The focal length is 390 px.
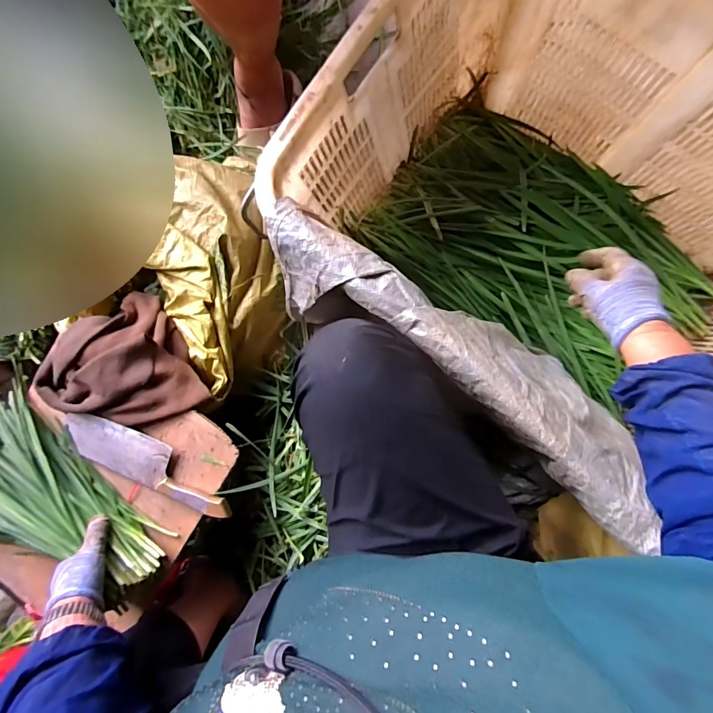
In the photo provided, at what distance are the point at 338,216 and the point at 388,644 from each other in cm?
60.2

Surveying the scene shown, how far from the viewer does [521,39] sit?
1.897 feet

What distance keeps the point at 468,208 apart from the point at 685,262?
0.391 m

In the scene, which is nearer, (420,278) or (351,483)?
(351,483)

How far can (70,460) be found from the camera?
23.89 inches

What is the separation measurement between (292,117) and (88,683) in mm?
628

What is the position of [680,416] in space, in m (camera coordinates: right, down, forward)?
(0.296, 0.055, 0.360)

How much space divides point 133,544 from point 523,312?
0.700m

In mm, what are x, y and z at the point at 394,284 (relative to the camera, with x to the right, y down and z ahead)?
(43, -81, 441)

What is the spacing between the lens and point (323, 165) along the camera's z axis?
553 millimetres

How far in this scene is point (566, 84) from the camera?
0.605m

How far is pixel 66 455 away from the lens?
1.994 ft

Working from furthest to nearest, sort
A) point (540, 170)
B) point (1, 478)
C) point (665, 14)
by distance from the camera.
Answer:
point (540, 170), point (1, 478), point (665, 14)

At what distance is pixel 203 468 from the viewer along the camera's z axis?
583 millimetres

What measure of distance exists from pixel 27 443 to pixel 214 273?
392 mm

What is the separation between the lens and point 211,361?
2.022 feet

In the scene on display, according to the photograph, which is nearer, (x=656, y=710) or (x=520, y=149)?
(x=656, y=710)

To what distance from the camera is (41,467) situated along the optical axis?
0.597 metres

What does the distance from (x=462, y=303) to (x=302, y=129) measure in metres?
0.379

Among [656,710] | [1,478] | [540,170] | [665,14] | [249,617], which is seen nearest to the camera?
[656,710]

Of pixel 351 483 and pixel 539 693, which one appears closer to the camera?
pixel 539 693

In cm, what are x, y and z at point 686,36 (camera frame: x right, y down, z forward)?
(36.9, -35.8, 44.1)

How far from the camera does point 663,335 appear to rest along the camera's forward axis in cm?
40.4
